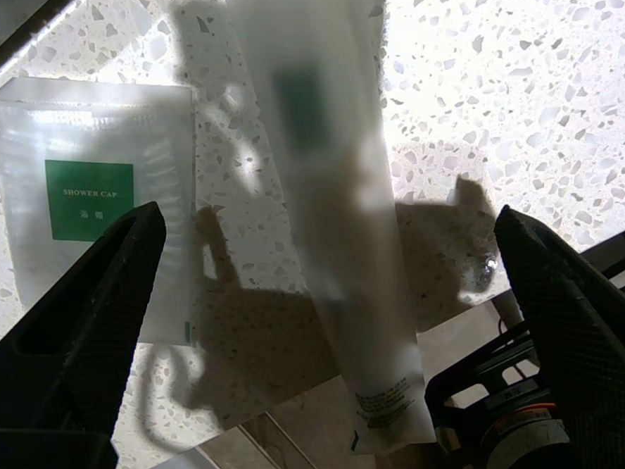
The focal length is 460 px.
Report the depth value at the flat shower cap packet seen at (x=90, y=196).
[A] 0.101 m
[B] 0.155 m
[B] 0.155 m
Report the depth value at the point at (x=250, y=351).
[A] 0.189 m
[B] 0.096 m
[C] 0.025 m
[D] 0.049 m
[A] 0.189 m
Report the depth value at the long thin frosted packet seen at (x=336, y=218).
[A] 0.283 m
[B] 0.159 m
[B] 0.159 m
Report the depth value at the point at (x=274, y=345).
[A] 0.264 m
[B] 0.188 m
[B] 0.188 m
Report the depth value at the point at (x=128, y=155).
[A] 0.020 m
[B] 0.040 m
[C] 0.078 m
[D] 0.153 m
[D] 0.153 m
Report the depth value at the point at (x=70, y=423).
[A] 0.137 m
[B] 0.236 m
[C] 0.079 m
[C] 0.079 m
